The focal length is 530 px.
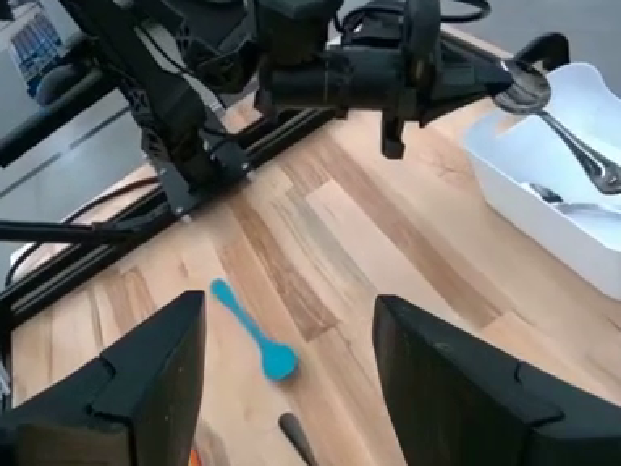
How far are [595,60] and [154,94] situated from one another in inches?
70.85

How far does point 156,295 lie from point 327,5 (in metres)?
0.41

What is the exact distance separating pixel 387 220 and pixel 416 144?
11.9 centimetres

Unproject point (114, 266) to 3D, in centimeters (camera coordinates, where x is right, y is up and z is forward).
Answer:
(-27.9, -4.7, 71.8)

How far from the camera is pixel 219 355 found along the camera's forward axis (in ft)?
1.83

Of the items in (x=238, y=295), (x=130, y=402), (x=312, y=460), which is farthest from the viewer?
(x=238, y=295)

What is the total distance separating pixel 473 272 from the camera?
1.709 ft

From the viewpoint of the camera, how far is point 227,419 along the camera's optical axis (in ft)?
1.67

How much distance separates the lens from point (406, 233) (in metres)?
0.57

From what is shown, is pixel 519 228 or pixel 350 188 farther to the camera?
pixel 350 188

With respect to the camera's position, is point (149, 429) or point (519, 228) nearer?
point (149, 429)

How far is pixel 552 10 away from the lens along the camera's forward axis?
7.131 feet

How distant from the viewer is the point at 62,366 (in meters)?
0.63

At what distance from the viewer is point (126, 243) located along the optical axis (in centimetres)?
71.5

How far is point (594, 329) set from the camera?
451 millimetres

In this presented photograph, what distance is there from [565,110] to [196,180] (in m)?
0.44

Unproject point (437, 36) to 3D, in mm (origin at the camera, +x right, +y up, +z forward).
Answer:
(94, 149, 409)

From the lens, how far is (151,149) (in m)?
0.69

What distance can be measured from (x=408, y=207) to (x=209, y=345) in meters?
0.27

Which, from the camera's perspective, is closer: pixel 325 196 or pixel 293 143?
pixel 325 196

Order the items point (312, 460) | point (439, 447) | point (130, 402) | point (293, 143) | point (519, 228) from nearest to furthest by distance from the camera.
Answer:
point (130, 402) → point (439, 447) → point (312, 460) → point (519, 228) → point (293, 143)

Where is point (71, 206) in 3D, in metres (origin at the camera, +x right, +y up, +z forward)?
(-1.143, 0.128, 2.392)

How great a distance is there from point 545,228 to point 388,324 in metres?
0.42
